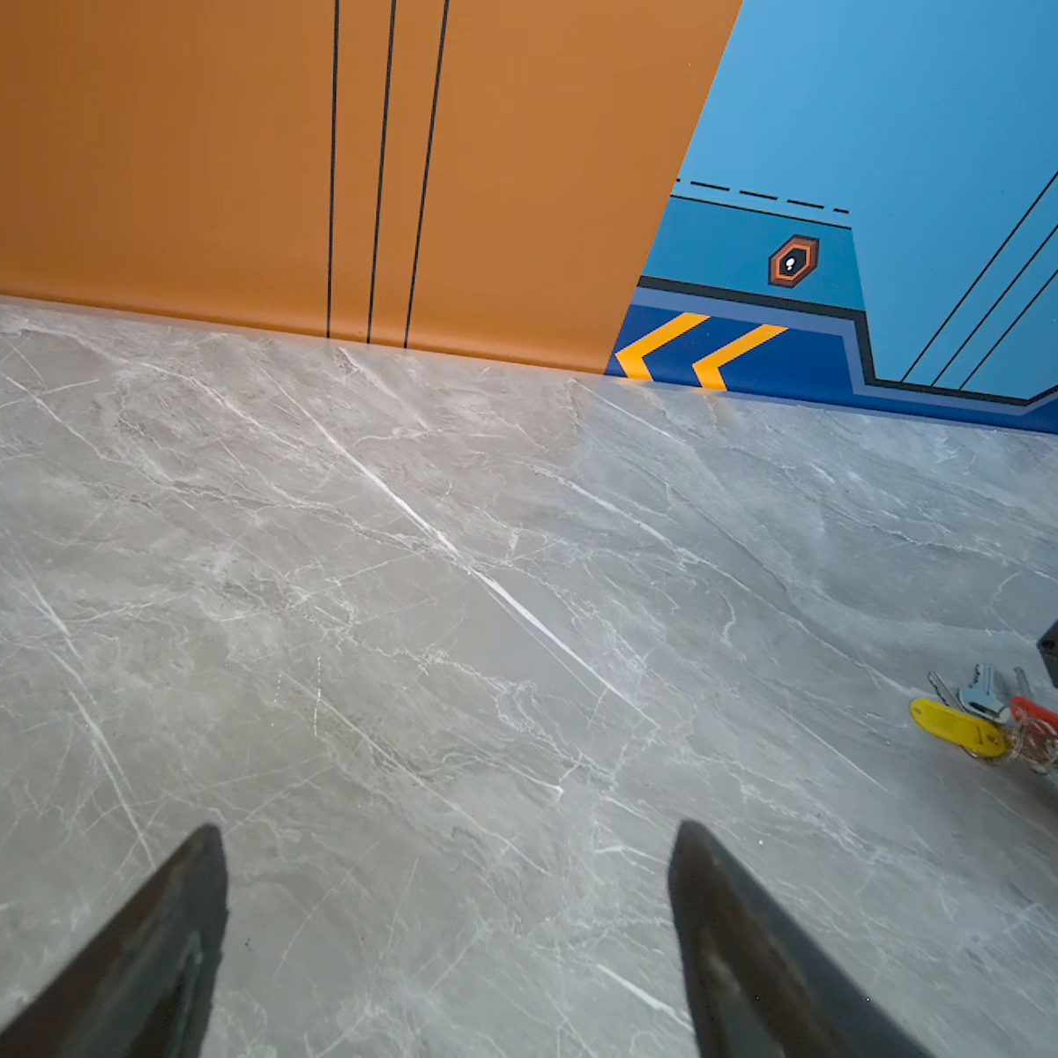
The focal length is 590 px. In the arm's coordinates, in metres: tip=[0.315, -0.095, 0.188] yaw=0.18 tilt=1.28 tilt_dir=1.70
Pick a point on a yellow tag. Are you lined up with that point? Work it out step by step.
Yellow tag: at (957, 728)
Spot straight below the gripper: (352, 1045)
Offset right in the image: about 0.340 m
Offset up in the image: about 0.139 m
Image right, in the arm's axes = (cos(yaw), sin(yaw)) = (cos(0.18), sin(0.18)) = (0.984, 0.179)
Image up, in the arm's axes = (-sin(yaw), cos(yaw)) = (-0.179, 0.984)
Move = offset right * image right + offset up * image up = 0.340 * (0.984, 0.179) + 0.139 * (-0.179, 0.984) = (0.310, 0.198) m
Target = tip + move = (0.315, -0.095) + (0.310, 0.198) = (0.625, 0.103) m
Distance to move = sqrt(0.310^2 + 0.198^2) = 0.368 m
Lined up (within 0.02 m)? 0.368 >= 0.02, so no
